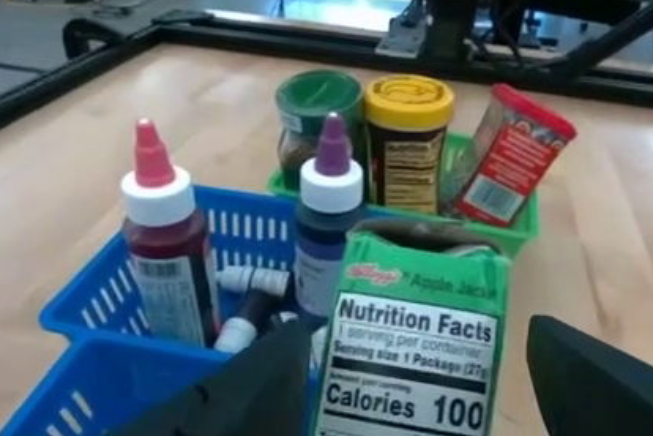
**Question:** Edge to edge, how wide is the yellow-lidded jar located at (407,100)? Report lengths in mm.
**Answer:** 38 millimeters.

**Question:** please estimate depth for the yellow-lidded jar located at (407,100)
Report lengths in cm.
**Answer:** 26.0 centimeters.

